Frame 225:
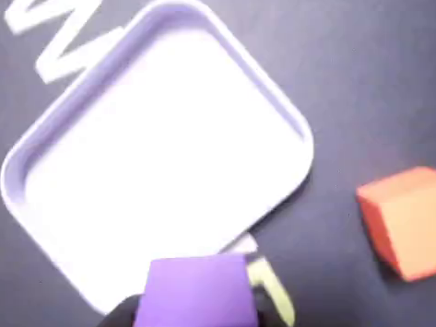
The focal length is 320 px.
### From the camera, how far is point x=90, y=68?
125 millimetres

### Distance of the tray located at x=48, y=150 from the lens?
139 millimetres

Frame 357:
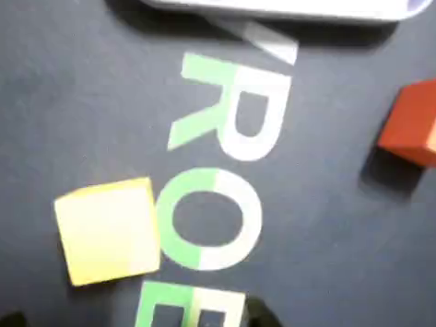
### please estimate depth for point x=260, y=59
115 millimetres

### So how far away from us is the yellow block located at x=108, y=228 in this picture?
88 millimetres

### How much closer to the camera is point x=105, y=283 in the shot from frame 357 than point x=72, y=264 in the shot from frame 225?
24 millimetres

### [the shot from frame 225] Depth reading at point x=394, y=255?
109 millimetres

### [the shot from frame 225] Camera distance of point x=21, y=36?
138 millimetres

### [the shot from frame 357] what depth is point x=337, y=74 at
121 millimetres

